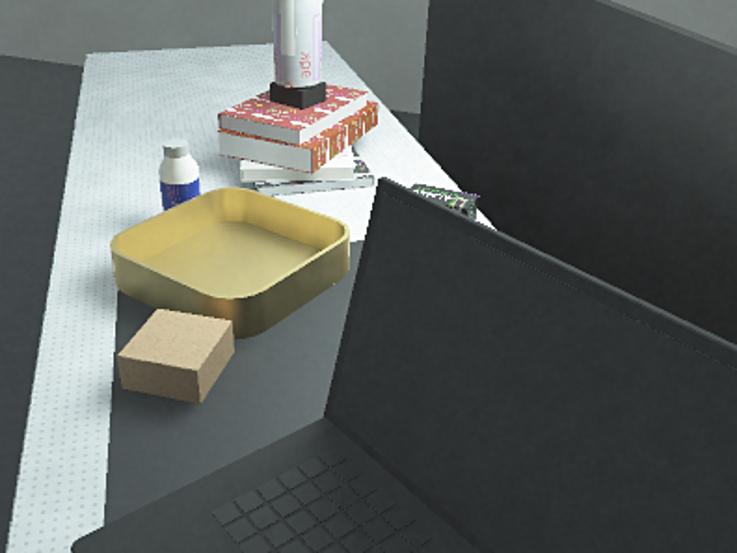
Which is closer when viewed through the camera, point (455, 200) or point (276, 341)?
point (276, 341)

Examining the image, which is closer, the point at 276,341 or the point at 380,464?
the point at 380,464

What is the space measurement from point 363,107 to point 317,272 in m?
0.426

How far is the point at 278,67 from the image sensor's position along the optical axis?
41.07 inches

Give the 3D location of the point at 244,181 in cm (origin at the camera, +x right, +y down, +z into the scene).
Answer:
(-16.7, -12.8, 102.6)

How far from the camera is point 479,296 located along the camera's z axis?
49.3 centimetres

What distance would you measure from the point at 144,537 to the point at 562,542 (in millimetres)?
275

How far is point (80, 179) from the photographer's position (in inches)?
41.43

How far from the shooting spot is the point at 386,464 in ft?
1.879

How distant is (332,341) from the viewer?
2.417 feet

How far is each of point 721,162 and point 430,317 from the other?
566 mm

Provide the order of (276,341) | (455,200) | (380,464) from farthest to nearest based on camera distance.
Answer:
1. (455,200)
2. (276,341)
3. (380,464)

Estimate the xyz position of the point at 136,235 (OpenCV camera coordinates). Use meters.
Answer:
(-0.258, -0.046, 0.834)

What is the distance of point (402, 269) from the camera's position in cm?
54.1

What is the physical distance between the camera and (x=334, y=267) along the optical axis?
0.818 meters

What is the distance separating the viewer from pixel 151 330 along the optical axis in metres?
0.676

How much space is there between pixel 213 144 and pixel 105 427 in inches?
25.86
